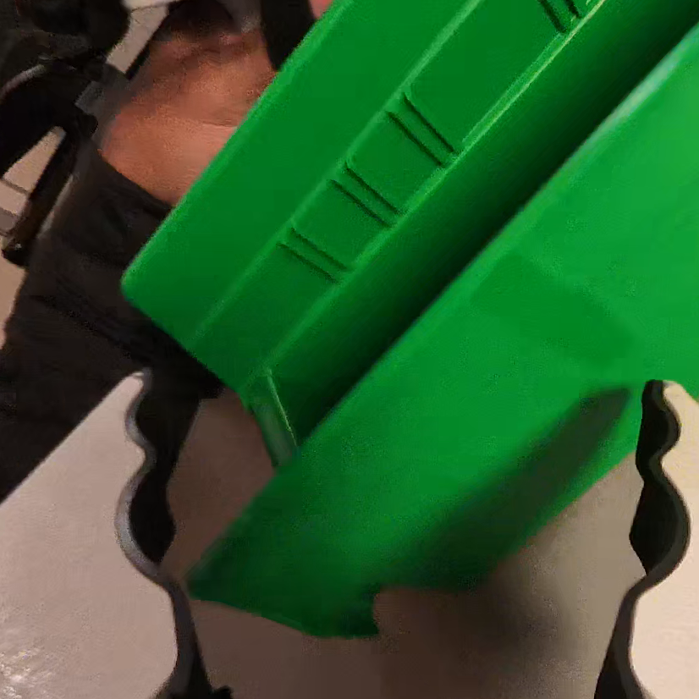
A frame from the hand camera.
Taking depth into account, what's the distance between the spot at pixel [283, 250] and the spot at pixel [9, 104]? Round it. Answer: Somewhere around 34cm.
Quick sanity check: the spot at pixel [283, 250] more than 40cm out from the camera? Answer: no
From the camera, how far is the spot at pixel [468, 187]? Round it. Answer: The depth is 21cm.
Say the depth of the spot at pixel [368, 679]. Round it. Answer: Depth: 21cm.
